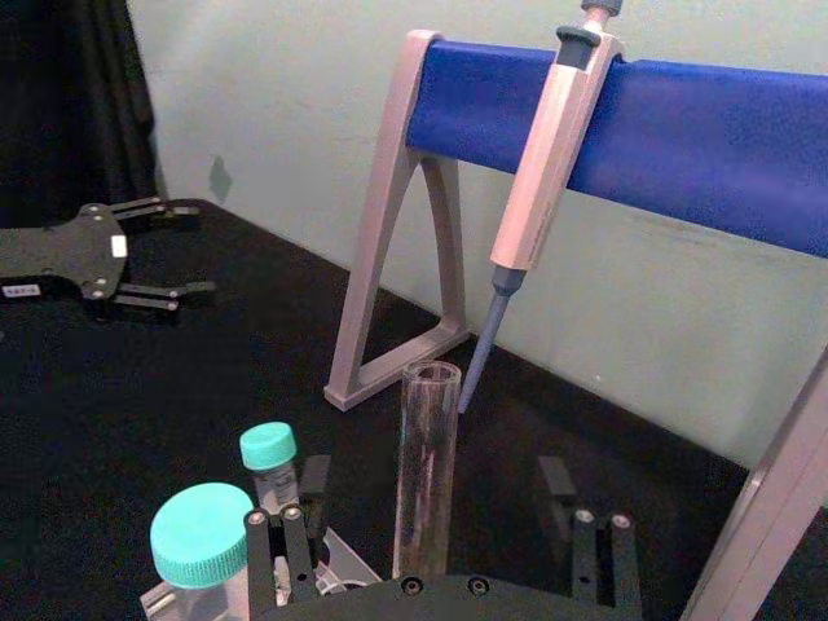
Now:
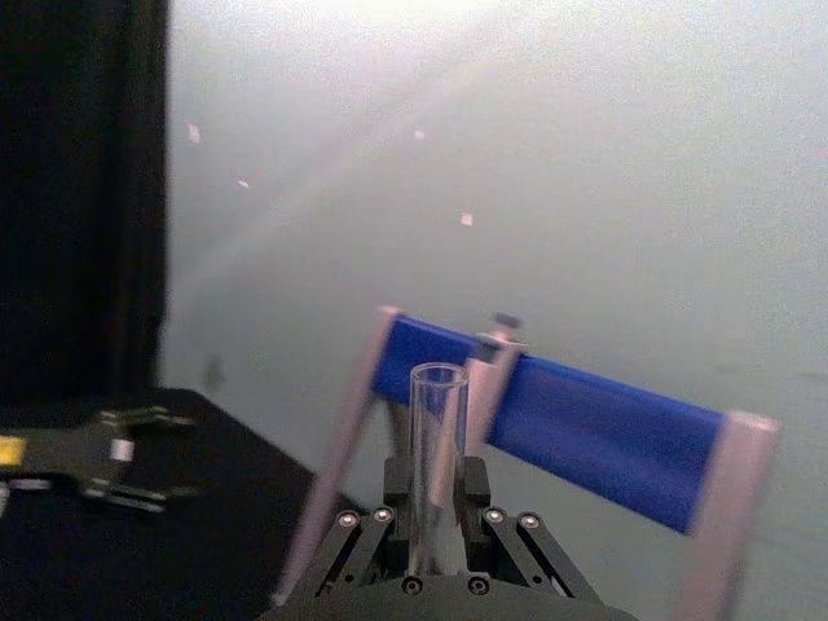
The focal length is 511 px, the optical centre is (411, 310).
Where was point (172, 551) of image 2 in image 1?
[204, 352]
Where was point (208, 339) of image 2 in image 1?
[204, 137]
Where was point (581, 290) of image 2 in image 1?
out of view
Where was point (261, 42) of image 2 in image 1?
out of view
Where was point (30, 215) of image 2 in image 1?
out of view
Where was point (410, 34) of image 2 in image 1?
out of view
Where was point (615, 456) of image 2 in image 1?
[757, 178]
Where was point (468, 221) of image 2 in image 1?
out of view
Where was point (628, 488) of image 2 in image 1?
[773, 219]
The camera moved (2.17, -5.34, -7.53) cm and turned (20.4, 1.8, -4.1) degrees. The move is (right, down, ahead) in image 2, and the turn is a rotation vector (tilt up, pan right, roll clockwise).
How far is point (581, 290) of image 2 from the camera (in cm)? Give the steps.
Match in image 1: out of view, so can't triangulate
Depth by eye ~ 43.7 cm
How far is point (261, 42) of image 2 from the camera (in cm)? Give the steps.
Match in image 1: out of view, so can't triangulate
Depth by eye ~ 75.0 cm
